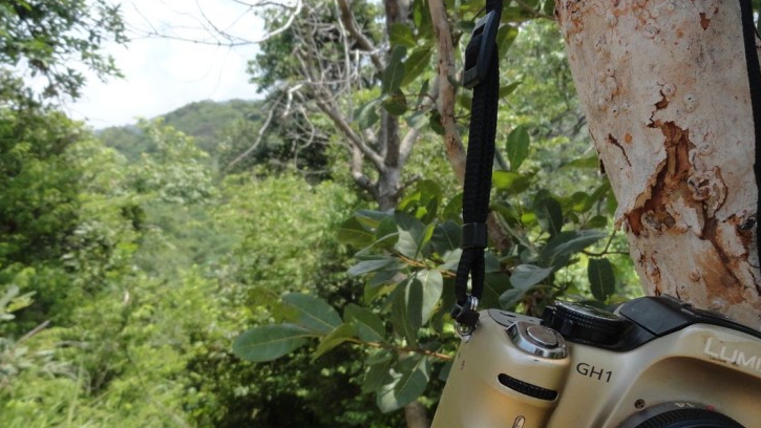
Q: The strap buckle at [480, 49] — depth? [inches] Use a full sentence.
A: Along the camera's viewing axis, the strap buckle at [480, 49] is 9.7 inches out.
